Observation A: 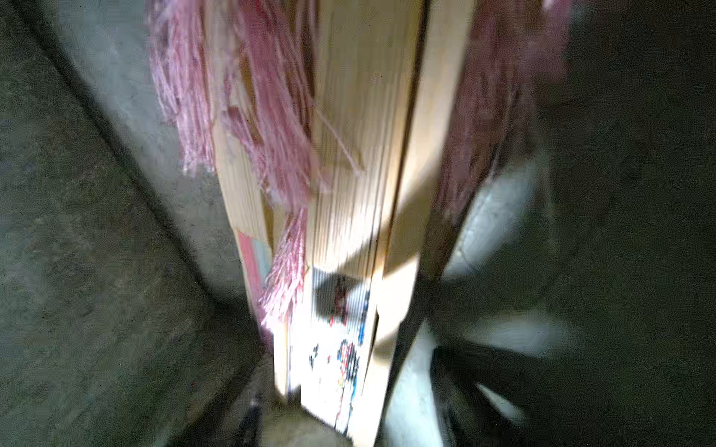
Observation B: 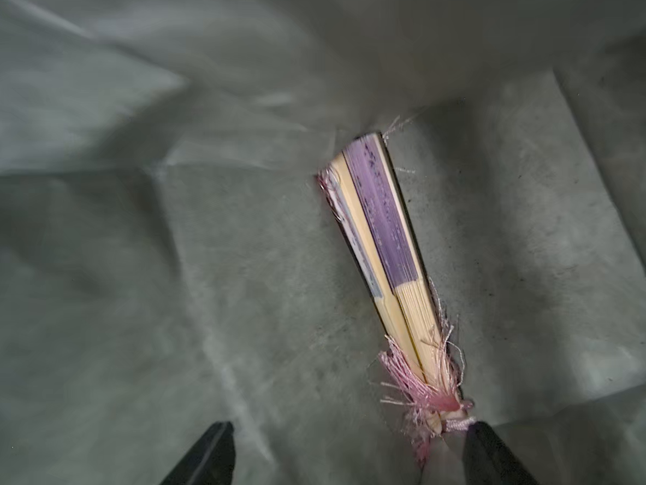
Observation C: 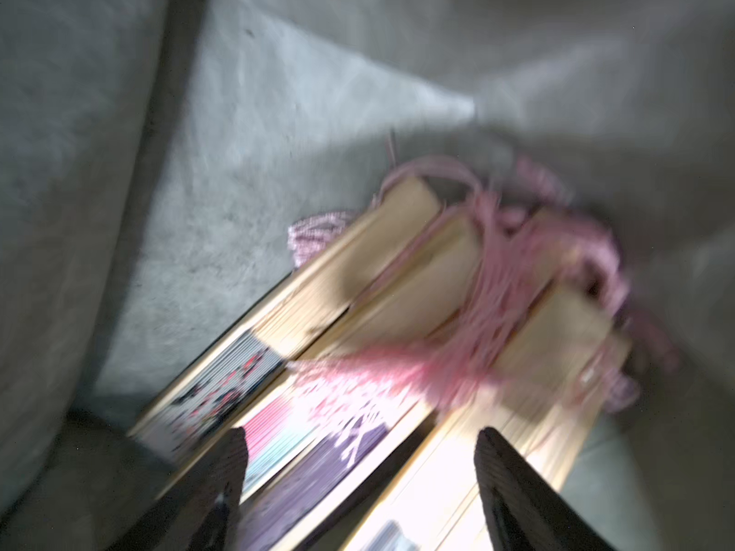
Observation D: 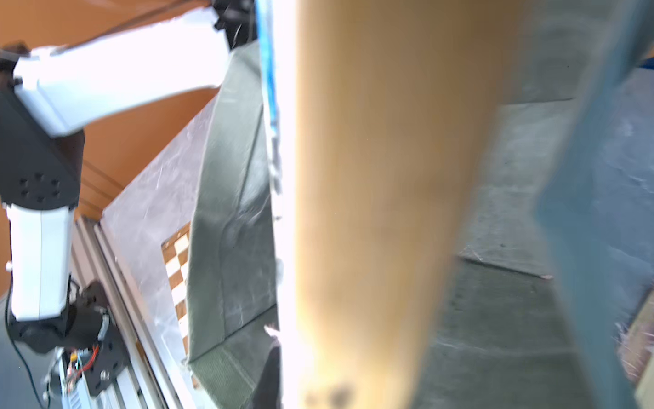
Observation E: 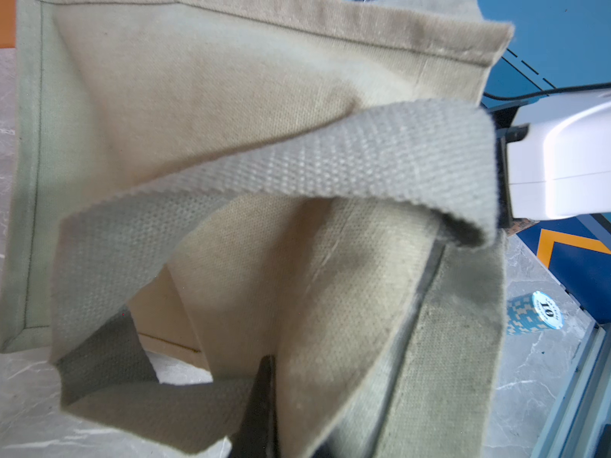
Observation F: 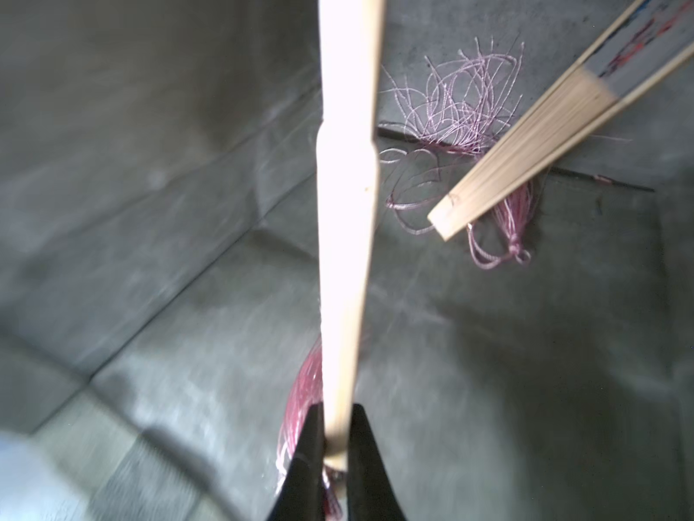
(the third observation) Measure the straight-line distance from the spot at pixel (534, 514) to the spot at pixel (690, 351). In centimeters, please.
10.8
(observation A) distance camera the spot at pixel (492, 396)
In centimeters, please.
8.6
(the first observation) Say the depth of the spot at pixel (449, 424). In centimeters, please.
7.8
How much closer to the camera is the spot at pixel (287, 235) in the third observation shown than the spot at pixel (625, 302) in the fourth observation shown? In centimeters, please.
15.9
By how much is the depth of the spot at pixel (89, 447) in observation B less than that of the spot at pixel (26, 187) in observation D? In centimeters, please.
14.3
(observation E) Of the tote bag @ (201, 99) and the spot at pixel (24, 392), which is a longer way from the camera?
spot at pixel (24, 392)
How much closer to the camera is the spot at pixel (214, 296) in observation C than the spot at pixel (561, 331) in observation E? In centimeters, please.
24.2
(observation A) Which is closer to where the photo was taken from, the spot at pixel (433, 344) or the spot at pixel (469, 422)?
spot at pixel (469, 422)
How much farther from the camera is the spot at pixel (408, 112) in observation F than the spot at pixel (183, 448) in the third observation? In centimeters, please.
6.0
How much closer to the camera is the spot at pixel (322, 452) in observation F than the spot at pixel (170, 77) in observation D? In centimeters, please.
20.6
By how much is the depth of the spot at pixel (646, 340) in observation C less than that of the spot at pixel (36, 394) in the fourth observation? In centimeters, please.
38.0
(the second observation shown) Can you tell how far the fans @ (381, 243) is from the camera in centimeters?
26.2
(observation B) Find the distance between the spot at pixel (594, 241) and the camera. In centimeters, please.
22.2
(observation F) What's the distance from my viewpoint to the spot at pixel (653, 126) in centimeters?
19.9
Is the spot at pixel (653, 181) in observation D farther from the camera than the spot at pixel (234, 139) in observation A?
Yep
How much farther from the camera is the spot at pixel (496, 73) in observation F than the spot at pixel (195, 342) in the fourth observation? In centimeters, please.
4.4
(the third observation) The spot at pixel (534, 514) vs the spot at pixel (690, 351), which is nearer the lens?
spot at pixel (534, 514)
